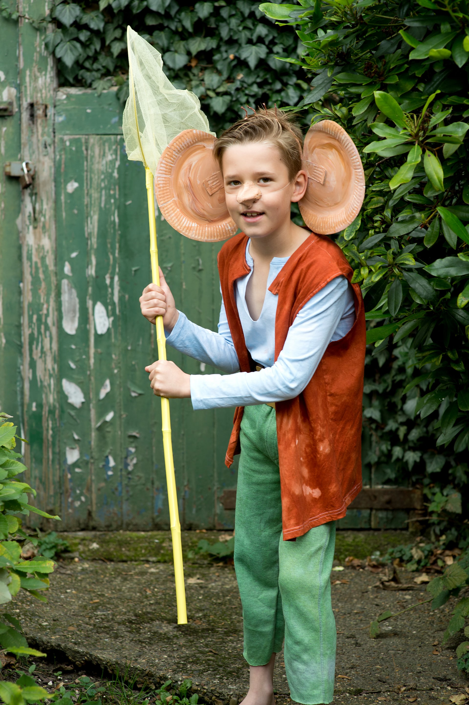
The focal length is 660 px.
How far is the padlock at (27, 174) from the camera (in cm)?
330.1
